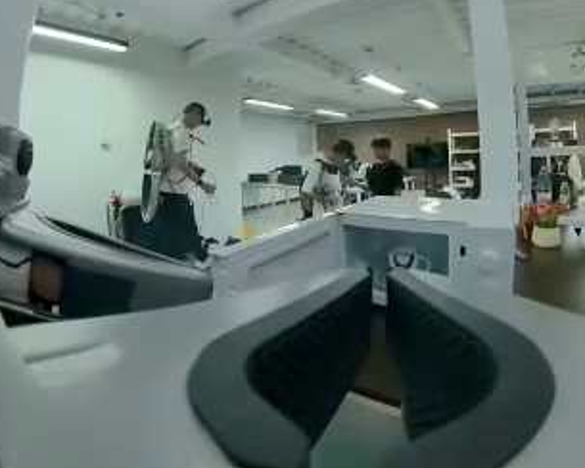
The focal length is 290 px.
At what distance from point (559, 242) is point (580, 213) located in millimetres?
642

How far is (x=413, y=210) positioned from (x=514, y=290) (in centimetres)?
37.8

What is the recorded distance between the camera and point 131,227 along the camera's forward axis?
3.04 m

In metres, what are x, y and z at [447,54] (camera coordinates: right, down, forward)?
(2.014, -2.341, 2.968)

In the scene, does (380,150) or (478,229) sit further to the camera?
(380,150)

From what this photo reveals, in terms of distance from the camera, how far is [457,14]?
1.84 meters

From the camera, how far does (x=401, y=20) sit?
2223 millimetres

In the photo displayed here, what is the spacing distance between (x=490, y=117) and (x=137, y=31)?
3.81 m

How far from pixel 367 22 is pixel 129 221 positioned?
3.20 metres

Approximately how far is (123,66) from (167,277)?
12.863ft

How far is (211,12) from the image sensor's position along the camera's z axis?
2.36 meters

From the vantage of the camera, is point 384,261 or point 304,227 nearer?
point 304,227

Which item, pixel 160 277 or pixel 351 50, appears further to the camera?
pixel 351 50

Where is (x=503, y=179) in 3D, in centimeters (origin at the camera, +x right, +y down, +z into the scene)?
(108.9, -22.6, 124.5)

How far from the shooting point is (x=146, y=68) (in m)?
3.18

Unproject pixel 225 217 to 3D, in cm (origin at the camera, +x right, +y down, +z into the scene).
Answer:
(-99.7, -22.0, 453.8)

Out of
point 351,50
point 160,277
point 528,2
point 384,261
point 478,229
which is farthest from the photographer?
point 351,50

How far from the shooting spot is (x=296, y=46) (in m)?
3.16

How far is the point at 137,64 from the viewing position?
3084 mm

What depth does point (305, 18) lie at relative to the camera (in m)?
1.99

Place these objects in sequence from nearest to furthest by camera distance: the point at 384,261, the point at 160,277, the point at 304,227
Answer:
the point at 160,277, the point at 304,227, the point at 384,261

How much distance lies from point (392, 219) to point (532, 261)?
1.978 feet

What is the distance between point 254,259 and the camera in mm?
539
